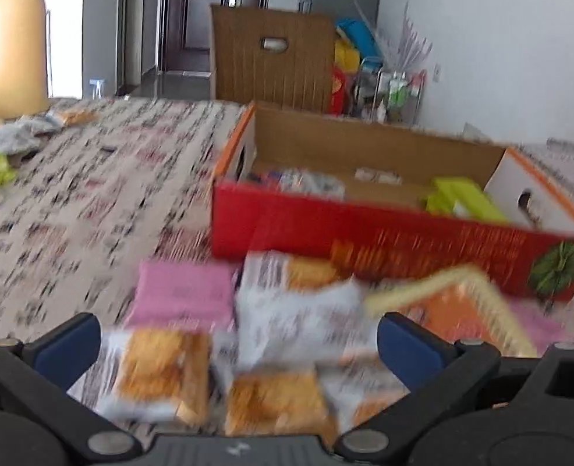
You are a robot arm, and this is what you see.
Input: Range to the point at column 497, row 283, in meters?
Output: 0.317 meters
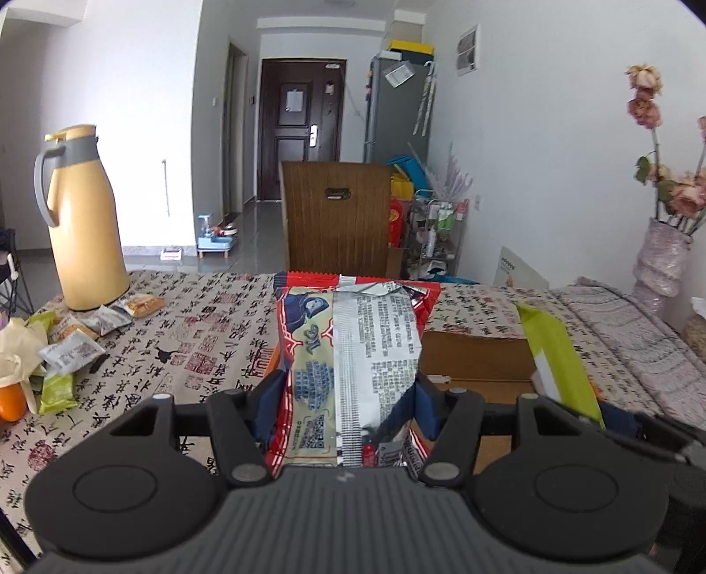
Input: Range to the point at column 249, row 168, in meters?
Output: 3.799 meters
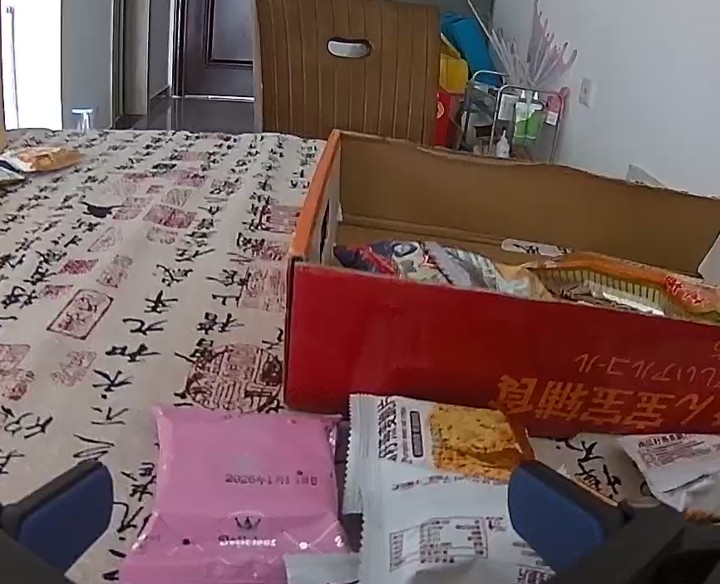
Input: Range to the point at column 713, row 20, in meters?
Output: 1.160 meters
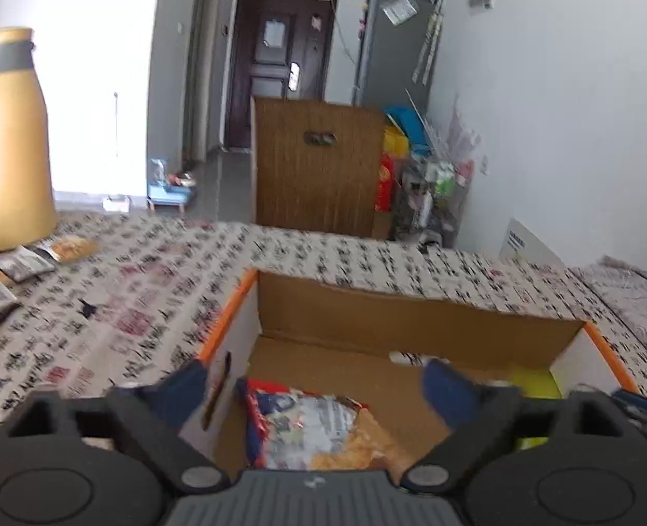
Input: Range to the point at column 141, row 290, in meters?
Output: 0.381 meters
